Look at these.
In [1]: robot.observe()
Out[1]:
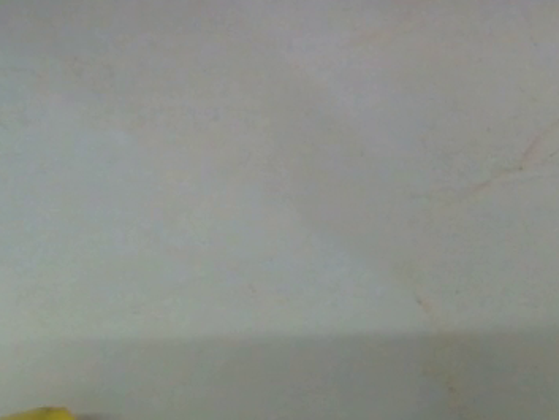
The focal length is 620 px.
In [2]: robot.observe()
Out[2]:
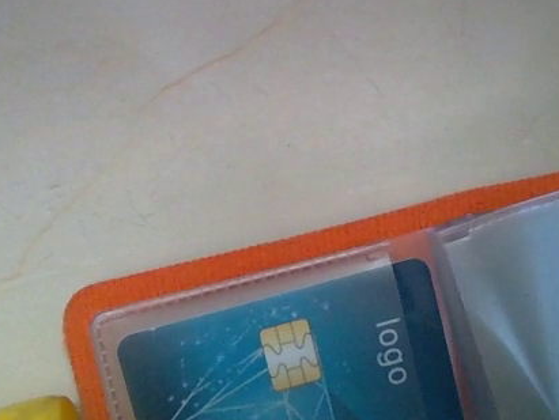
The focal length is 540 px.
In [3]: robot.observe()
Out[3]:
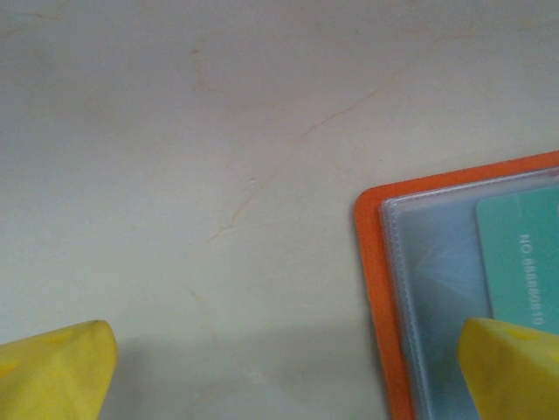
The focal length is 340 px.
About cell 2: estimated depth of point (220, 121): 9.8 centimetres
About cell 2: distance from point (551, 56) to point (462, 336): 5.8 centimetres
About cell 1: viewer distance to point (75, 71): 9.9 centimetres
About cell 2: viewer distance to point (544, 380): 9.3 centimetres
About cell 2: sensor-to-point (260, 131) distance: 9.8 centimetres
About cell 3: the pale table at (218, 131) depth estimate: 11.1 centimetres
